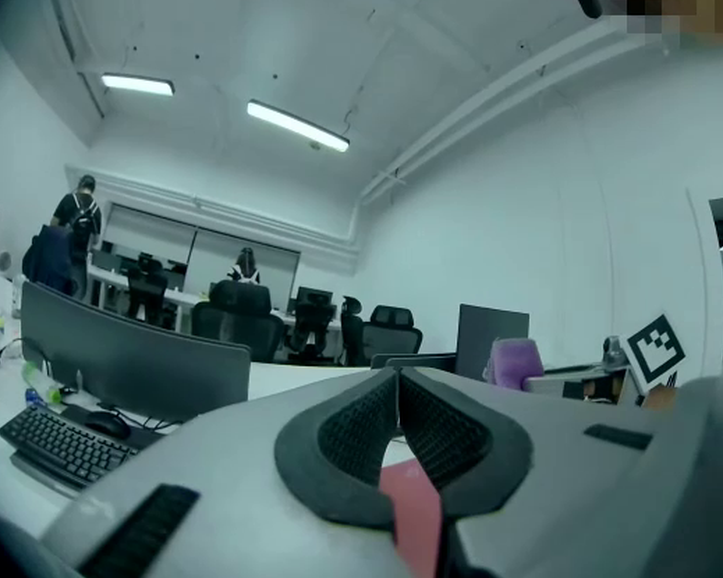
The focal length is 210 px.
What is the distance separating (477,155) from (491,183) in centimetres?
43.8

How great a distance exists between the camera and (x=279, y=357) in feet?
10.326

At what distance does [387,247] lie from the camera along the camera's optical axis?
2925 millimetres

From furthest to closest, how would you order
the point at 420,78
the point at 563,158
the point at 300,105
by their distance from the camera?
the point at 300,105
the point at 420,78
the point at 563,158

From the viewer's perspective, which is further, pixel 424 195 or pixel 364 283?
pixel 364 283

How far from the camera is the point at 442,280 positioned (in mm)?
1890

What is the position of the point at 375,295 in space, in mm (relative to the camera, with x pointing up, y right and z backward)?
(-102, 197, -3029)

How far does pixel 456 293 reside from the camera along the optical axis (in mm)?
1718

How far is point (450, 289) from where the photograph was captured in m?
1.780

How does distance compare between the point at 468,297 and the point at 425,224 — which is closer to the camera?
the point at 468,297

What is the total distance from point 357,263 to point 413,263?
168.6 centimetres

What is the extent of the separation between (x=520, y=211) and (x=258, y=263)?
3.615 metres

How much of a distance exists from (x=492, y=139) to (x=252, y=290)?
2348 millimetres

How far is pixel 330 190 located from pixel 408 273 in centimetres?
214.9

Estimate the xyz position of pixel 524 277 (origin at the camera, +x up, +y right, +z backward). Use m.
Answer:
(0.053, 1.084, -1.158)

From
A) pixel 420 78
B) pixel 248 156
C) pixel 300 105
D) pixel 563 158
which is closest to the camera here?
pixel 563 158

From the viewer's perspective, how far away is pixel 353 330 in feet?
6.637

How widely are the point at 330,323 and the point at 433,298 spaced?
5.865ft

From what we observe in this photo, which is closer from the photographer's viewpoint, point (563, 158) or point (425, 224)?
point (563, 158)

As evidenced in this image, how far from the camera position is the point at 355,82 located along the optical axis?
1.656 meters

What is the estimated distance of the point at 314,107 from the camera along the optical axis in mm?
2068

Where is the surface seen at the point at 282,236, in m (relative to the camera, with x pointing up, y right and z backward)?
(0.846, -1.321, -3.363)

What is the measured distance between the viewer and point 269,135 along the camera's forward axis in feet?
8.547
